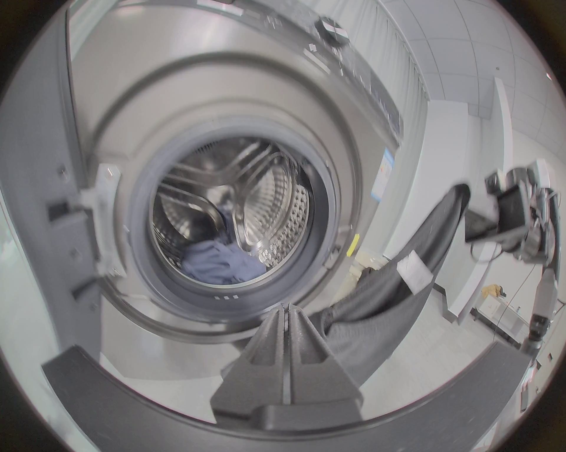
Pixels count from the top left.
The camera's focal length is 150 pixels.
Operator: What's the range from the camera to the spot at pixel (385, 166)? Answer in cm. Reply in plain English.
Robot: Roughly 29.4 cm from the viewpoint.
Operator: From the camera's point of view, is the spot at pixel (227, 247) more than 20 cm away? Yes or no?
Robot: yes
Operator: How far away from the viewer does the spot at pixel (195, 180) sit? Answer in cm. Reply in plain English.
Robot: 37.7 cm, roughly.
